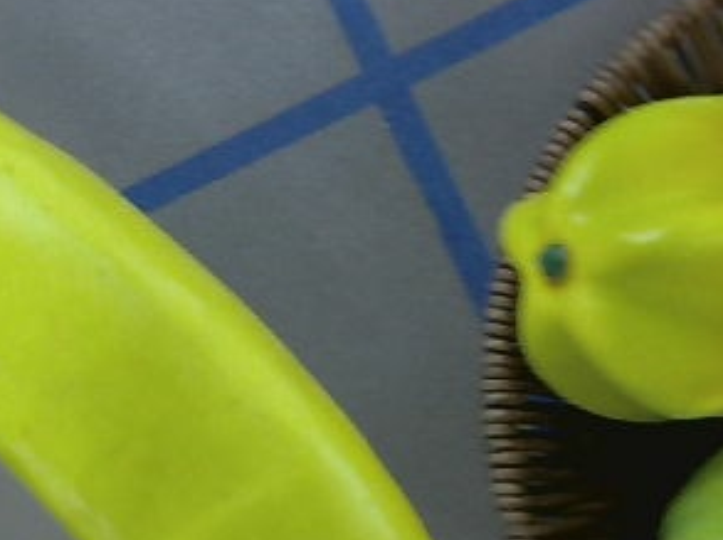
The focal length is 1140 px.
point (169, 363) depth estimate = 5 inches.
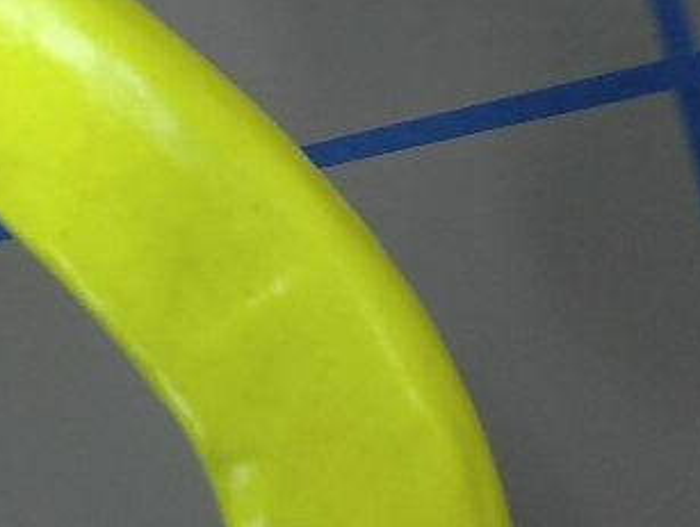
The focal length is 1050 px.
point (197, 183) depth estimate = 5 inches.
